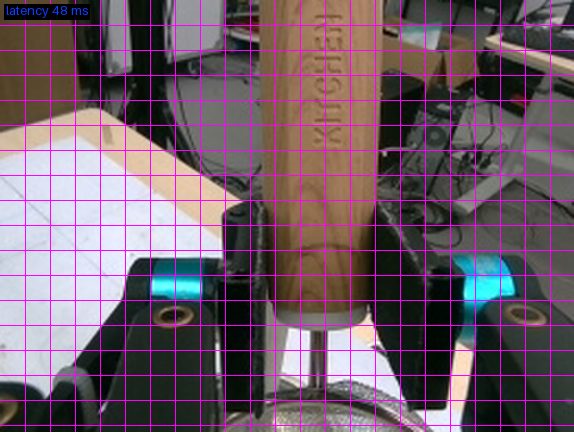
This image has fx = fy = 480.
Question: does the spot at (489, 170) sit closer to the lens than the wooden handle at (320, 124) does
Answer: No

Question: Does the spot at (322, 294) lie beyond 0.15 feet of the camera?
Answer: Yes

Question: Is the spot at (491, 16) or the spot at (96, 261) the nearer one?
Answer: The spot at (96, 261)

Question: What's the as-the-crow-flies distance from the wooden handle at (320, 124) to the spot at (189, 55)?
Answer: 8.2 feet

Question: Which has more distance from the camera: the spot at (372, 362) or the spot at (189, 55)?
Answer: The spot at (189, 55)

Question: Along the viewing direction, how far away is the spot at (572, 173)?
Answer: 7.0 feet

